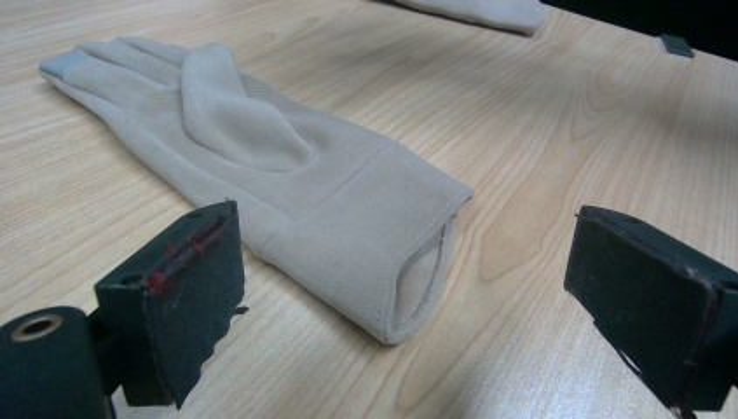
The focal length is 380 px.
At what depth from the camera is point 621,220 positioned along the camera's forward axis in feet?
0.268

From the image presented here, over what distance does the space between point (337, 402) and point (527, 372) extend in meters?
0.062

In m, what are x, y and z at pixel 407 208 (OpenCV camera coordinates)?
(0.015, 0.000, 0.145)

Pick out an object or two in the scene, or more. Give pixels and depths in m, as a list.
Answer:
- glove (288, 164): 0.170 m

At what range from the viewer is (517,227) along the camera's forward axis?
0.551 feet

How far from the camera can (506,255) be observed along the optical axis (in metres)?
0.156

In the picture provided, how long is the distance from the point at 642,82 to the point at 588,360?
0.255m

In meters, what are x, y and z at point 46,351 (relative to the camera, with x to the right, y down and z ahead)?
(-0.045, 0.020, 0.053)

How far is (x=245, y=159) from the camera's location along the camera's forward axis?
0.171 m

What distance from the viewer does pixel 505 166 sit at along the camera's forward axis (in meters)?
0.198

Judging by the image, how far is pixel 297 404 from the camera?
0.110 m

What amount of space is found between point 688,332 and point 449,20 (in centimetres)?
33.8

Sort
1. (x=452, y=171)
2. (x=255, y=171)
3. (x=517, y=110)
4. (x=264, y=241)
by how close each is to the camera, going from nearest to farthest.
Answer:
(x=264, y=241), (x=255, y=171), (x=452, y=171), (x=517, y=110)

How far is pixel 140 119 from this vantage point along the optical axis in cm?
18.4

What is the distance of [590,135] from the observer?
0.748 ft

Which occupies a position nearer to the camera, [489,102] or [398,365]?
[398,365]

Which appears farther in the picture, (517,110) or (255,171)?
(517,110)

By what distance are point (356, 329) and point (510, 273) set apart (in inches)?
2.60
